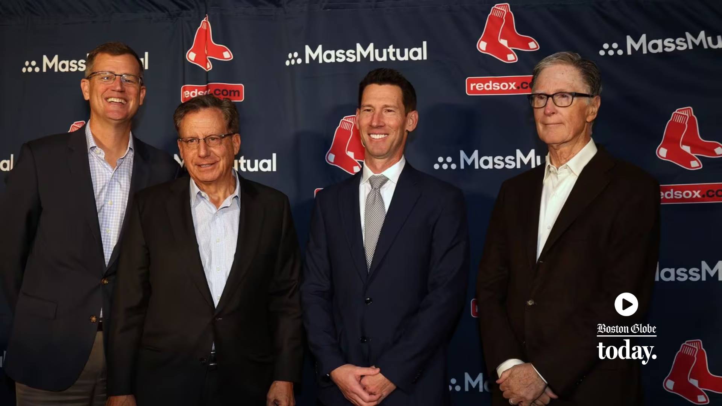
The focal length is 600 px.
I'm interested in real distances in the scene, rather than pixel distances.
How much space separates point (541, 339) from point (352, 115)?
1.95 meters

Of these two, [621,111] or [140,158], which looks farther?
[621,111]

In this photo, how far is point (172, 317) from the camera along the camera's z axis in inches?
103

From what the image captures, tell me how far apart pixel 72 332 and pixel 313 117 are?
1866 millimetres

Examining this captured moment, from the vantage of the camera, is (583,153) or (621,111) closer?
(583,153)

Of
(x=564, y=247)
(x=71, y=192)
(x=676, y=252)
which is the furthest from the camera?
(x=676, y=252)

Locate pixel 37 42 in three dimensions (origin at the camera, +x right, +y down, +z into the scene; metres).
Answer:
(-2.11, -1.05, 3.95)

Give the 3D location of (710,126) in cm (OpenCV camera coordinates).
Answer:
(211, -46, 365)

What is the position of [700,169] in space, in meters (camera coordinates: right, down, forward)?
(2.05, -0.20, 3.64)

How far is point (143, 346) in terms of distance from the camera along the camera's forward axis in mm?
2635

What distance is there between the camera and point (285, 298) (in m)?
2.83

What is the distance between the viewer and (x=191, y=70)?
3873 millimetres

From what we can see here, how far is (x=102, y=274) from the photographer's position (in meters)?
2.79

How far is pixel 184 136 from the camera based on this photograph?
2742 mm

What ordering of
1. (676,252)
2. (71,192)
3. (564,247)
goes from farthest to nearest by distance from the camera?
(676,252)
(71,192)
(564,247)

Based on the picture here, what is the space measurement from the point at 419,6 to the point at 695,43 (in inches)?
66.5

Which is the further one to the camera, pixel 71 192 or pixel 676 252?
pixel 676 252

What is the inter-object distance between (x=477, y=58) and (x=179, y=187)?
2027mm

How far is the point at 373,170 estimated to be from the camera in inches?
112

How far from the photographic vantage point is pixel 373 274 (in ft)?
8.51

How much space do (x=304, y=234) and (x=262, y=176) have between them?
458 mm

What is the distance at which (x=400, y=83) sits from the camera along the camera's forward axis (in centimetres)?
283

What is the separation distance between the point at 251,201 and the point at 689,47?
2819 mm
